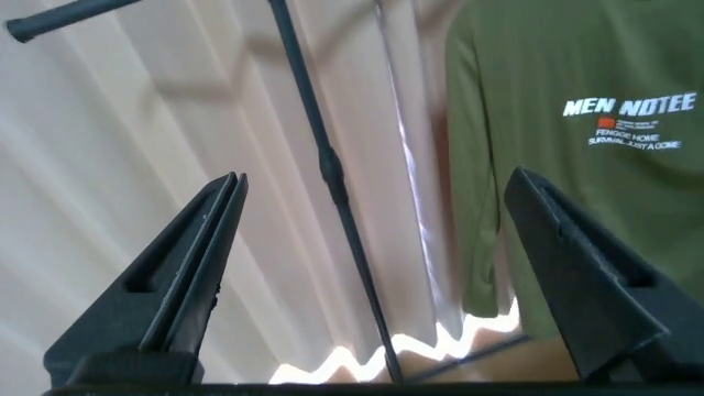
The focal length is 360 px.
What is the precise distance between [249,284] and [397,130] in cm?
51.8

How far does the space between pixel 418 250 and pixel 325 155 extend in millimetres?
459

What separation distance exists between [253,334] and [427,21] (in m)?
0.912

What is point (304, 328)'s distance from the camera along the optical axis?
3.391 feet

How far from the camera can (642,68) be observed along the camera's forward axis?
45.3 cm

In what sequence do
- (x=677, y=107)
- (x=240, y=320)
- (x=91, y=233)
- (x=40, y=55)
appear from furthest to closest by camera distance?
(x=240, y=320) → (x=91, y=233) → (x=40, y=55) → (x=677, y=107)

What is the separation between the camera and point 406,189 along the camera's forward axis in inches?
31.66

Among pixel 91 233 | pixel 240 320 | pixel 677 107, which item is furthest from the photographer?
pixel 240 320

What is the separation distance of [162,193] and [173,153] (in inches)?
4.30

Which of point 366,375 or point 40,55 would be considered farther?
point 366,375

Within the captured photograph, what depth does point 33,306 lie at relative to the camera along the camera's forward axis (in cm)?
80.7

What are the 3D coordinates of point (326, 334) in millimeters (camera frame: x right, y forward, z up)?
(-64, 1099, -426)

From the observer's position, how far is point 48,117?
0.595m

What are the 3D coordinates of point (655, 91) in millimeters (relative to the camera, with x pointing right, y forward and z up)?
(386, 453, 129)

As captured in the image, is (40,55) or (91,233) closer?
(40,55)

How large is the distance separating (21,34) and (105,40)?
0.160m

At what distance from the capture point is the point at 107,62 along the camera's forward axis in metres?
0.571

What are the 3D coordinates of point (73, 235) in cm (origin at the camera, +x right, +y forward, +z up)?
(-55.2, 72.9, -8.3)

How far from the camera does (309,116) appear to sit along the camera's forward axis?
0.518 m

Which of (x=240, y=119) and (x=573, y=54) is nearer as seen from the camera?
(x=573, y=54)

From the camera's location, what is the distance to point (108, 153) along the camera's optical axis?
0.655 meters

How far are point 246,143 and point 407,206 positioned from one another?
14.84 inches

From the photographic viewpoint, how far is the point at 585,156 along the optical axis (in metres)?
0.553
